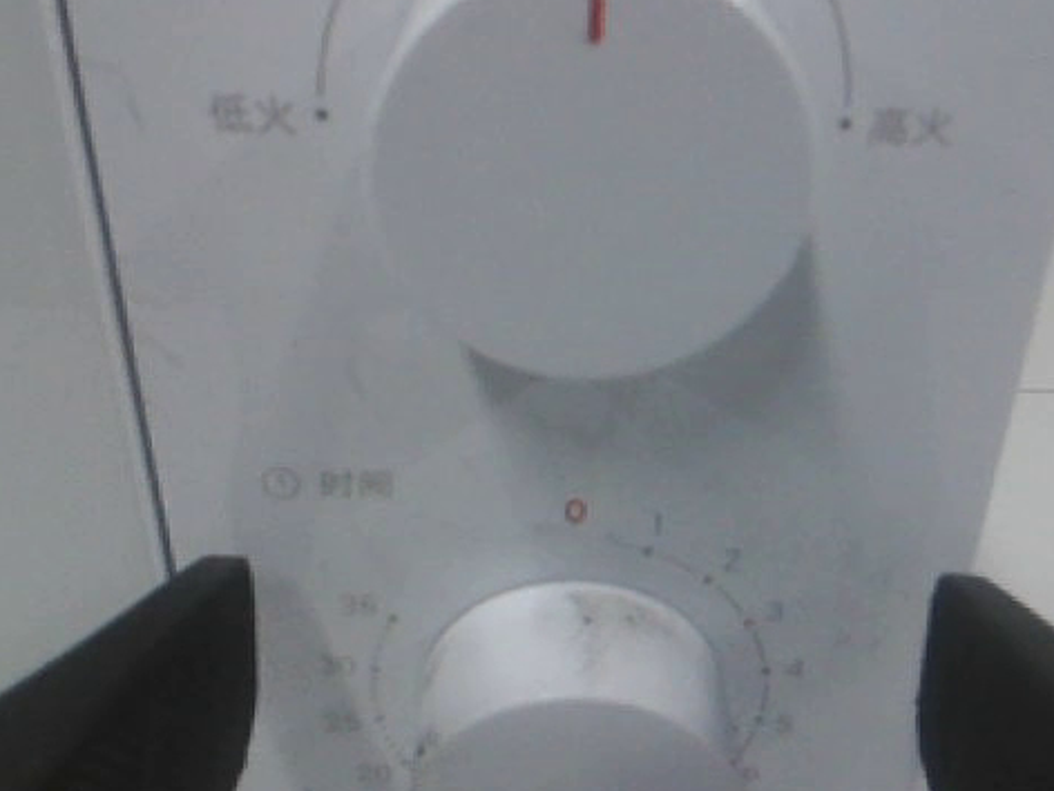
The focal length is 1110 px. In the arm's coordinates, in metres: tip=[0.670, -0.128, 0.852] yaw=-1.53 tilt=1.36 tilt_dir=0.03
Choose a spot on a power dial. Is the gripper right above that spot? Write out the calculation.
Power dial: at (588, 148)
Spot straight below the gripper: (603, 643)
Error right in the image ≈ -0.004 m
Error up in the image ≈ -0.001 m
Image right, in the arm's axes = (cos(yaw), sin(yaw)) = (cos(-1.53), sin(-1.53)) = (0.041, -0.999)
Image up, in the arm's axes = (-sin(yaw), cos(yaw)) = (0.999, 0.041)
Move = error right × image right + error up × image up = -0.004 × (0.041, -0.999) + (-0.001) × (0.999, 0.041) = (-0.001, 0.004) m
Goal = tip + move = (0.670, -0.128) + (-0.001, 0.004) = (0.669, -0.124) m
Length of the move = √((-0.001)² + 0.004²) = 0.004 m
Lined up (within 0.02 m)? 0.004 < 0.02, so yes
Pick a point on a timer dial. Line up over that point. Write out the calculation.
Timer dial: at (566, 673)
Spot straight below the gripper: (603, 643)
Error right in the image ≈ -0.004 m
Error up in the image ≈ -0.002 m
Image right, in the arm's axes = (cos(yaw), sin(yaw)) = (cos(-1.53), sin(-1.53)) = (0.041, -0.999)
Image up, in the arm's axes = (-sin(yaw), cos(yaw)) = (0.999, 0.041)
Move = error right × image right + error up × image up = -0.004 × (0.041, -0.999) + (-0.002) × (0.999, 0.041) = (-0.002, 0.004) m
Goal = tip + move = (0.670, -0.128) + (-0.002, 0.004) = (0.668, -0.124) m
Length of the move = √((-0.002)² + 0.004²) = 0.004 m
Lined up to begin with (within 0.02 m)? 0.004 < 0.02, so yes
